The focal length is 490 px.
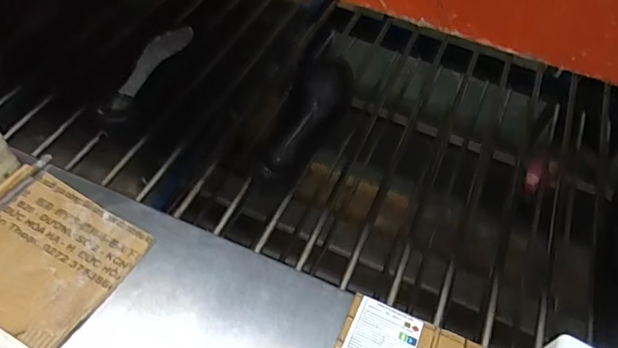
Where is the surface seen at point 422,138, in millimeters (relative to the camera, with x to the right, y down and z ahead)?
(304, -96, 1298)

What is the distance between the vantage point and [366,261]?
1.335 metres

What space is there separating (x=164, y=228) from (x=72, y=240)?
11.2 centimetres

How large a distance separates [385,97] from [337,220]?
41.6 cm

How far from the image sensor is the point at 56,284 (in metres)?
0.571

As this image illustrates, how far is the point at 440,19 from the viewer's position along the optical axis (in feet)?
1.050

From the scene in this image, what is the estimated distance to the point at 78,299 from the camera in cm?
56.3

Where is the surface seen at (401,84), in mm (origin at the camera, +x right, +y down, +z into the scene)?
(251, -241, 1317)

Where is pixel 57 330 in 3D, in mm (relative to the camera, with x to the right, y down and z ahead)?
(-280, 174, 541)

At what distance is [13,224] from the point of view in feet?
2.039

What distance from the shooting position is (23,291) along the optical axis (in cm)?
56.6

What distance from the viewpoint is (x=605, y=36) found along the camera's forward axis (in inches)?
11.14

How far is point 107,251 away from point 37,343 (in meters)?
0.125

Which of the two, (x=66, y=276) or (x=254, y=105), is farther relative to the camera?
(x=254, y=105)

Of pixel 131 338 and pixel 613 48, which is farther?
pixel 131 338

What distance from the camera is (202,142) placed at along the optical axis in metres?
0.863

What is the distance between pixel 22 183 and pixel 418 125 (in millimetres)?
935

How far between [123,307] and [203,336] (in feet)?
0.332

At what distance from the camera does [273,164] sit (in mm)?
721

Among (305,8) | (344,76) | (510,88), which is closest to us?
(344,76)

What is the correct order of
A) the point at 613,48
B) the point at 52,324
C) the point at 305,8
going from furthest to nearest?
the point at 305,8 > the point at 52,324 > the point at 613,48

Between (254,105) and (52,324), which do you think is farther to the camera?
(254,105)

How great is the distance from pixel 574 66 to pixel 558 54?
0.043ft
